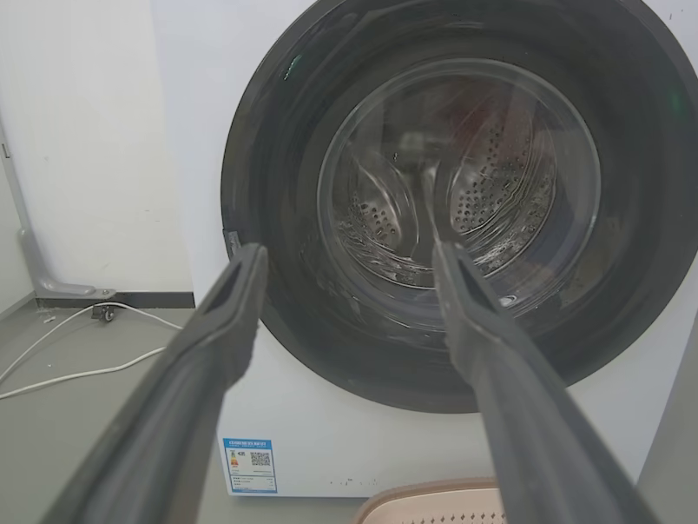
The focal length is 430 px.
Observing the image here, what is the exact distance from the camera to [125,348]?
3.504 ft

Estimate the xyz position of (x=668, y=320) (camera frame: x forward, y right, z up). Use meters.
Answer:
(0.504, 0.387, -0.071)

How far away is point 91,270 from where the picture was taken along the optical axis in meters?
1.187

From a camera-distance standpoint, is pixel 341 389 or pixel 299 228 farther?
pixel 341 389

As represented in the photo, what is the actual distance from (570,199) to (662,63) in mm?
165

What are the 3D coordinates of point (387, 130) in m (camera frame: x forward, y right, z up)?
(0.461, 0.043, 0.144)

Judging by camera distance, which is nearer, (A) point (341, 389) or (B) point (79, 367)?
(A) point (341, 389)

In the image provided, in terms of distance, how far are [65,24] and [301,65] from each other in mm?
871

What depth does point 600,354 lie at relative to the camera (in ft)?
1.575

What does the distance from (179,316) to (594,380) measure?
1003 millimetres

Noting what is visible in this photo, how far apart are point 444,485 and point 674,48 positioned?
0.529 meters

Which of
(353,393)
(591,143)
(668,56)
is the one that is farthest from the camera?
(353,393)

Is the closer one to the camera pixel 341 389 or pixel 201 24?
pixel 201 24

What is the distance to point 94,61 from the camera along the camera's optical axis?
3.099 ft

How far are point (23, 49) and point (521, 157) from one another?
3.683 ft

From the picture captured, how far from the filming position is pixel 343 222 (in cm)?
51.5

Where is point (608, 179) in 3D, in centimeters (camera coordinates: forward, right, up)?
(43.1, 27.1, 8.6)

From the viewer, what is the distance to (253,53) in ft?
1.316

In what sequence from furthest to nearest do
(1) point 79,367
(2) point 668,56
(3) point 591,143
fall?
(1) point 79,367 → (3) point 591,143 → (2) point 668,56

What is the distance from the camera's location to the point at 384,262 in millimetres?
548

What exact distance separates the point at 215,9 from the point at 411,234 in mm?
324

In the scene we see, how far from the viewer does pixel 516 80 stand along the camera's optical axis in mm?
409

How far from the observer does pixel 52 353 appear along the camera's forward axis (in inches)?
41.64
